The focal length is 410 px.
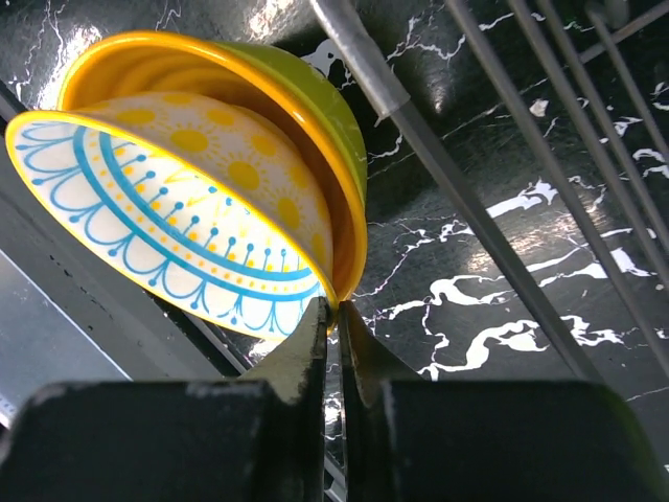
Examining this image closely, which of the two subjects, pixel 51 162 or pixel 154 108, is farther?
pixel 51 162

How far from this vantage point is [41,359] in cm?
46.3

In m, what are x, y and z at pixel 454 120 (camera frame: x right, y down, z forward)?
(0.050, -0.058, 0.176)

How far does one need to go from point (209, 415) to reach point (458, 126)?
0.17 metres

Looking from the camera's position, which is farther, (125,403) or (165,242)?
(165,242)

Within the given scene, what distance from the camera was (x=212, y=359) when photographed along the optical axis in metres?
0.34

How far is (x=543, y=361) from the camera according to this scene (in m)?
0.23

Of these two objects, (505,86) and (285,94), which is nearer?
(505,86)

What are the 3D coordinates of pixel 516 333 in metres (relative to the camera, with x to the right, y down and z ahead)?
(0.097, 0.042, 0.221)

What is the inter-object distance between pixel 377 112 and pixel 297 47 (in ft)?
0.45

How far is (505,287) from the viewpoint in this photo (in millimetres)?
209

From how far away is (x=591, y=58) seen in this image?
14.7cm

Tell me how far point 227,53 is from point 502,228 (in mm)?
142

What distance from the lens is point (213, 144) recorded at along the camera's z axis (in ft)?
0.35

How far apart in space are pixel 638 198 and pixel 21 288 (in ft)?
1.59

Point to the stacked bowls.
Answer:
[210, 188]

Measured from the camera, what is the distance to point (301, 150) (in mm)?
148

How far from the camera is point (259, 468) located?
0.108 ft
